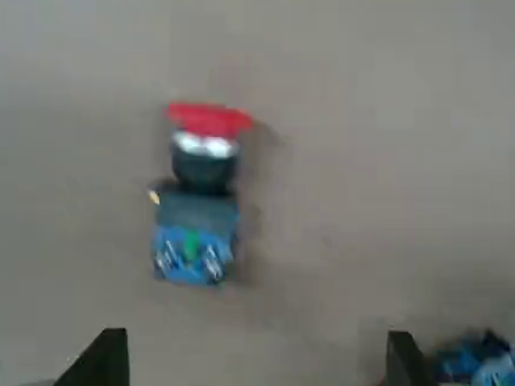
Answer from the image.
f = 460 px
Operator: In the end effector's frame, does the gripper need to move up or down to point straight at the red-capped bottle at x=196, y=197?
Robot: You'd move up.
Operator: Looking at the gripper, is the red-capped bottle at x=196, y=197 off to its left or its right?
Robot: My answer: left.
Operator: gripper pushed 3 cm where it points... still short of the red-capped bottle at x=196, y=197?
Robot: Yes
